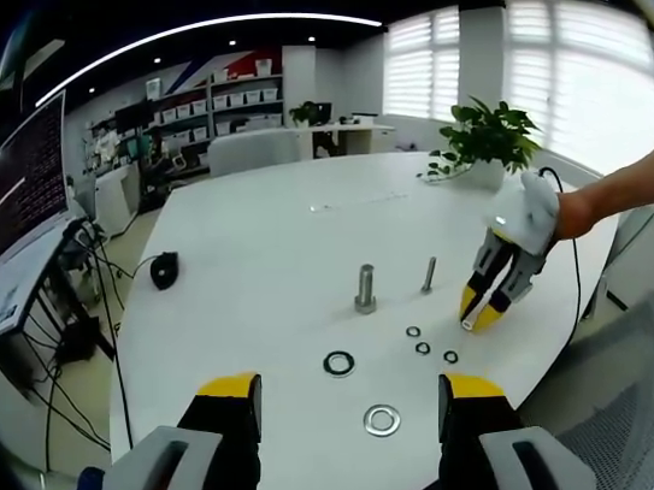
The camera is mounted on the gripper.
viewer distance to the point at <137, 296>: 14.9 inches
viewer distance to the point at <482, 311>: 10.5 inches
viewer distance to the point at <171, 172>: 137.8 inches
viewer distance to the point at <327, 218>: 23.8 inches
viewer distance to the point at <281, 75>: 156.0 inches
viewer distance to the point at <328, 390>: 9.4 inches
